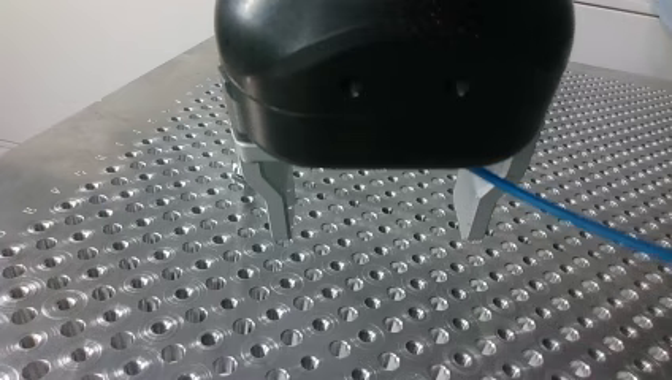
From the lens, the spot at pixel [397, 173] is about 32.7 cm away.
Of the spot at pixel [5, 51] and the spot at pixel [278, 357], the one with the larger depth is the spot at pixel [5, 51].
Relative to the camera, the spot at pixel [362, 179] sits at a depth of 31.1 cm.
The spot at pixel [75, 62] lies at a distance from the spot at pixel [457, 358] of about 144.2 cm.
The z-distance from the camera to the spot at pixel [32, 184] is 25.6 cm.
